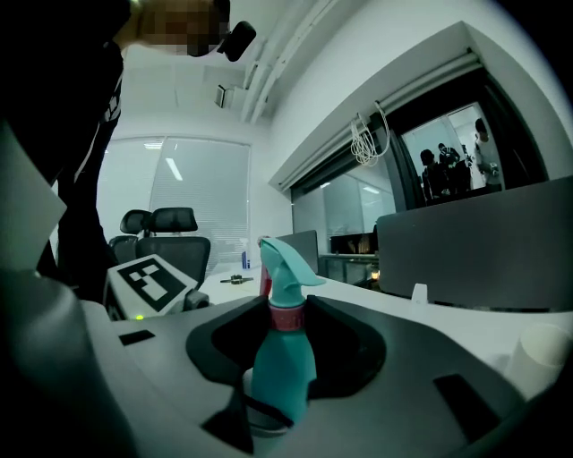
The front-to-back separation from the spot at (226, 269) back to the spot at (318, 190) is 66 centimeters.
The real-world distance between the spot at (318, 190) and the spot at (317, 162) is approximately 57 centimeters.
The depth of the spot at (354, 272) exceeds that of the spot at (387, 237) by 109 centimeters.
The 3D distance between the spot at (273, 185) and the spot at (387, 237) comes to 165 centimeters.
The camera sees the spot at (273, 185) at a depth of 179 centimeters.
The camera is separated from the spot at (317, 162) by 114 centimeters.
